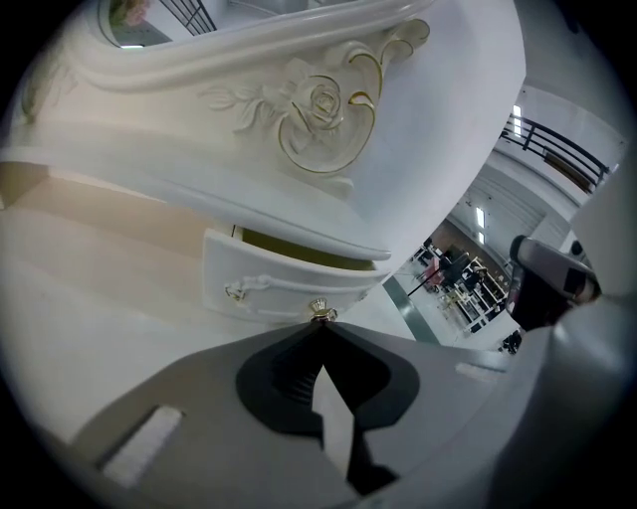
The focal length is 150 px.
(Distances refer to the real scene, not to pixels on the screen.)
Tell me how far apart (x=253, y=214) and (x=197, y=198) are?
0.107ft

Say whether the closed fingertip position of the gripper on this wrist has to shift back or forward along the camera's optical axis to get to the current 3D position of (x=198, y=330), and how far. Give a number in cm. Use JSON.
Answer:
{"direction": "back", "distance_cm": 2.2}

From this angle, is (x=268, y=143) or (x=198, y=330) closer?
(x=198, y=330)

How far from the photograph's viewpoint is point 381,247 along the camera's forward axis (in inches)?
6.35

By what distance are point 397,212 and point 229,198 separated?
39.1 centimetres

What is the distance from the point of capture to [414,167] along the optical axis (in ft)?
0.943

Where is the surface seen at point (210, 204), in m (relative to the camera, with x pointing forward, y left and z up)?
(0.069, 0.059, 0.026)

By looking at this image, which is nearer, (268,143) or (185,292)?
(185,292)

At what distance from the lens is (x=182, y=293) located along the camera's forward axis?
0.323 feet

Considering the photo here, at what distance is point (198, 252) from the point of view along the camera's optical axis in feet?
0.444

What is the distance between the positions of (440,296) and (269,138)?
5117 millimetres

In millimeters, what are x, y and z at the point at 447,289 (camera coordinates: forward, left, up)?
(3457, -3640, -1095)

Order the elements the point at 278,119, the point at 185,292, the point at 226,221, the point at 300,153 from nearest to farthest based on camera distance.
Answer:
the point at 226,221 < the point at 185,292 < the point at 278,119 < the point at 300,153

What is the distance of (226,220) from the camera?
77mm

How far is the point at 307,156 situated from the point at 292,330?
0.191m

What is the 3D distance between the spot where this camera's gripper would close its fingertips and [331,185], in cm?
18.7

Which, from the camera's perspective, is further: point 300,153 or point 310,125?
point 300,153

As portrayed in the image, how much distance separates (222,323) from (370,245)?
0.153 metres

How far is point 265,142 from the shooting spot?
0.483ft

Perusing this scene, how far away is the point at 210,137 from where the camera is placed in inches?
4.81

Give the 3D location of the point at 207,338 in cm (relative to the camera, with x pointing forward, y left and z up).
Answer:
(8.9, 8.5, -6.6)

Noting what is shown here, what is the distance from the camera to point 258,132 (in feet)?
0.451

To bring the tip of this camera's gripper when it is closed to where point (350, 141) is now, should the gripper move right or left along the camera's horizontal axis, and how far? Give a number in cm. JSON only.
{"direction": "right", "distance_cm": 3.4}

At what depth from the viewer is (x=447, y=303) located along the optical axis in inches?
130.24

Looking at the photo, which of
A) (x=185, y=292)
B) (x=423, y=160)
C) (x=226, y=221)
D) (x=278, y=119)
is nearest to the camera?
(x=226, y=221)

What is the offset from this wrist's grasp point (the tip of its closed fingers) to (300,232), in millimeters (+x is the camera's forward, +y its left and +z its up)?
(-14, 21, 66)

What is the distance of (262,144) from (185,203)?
13.1 centimetres
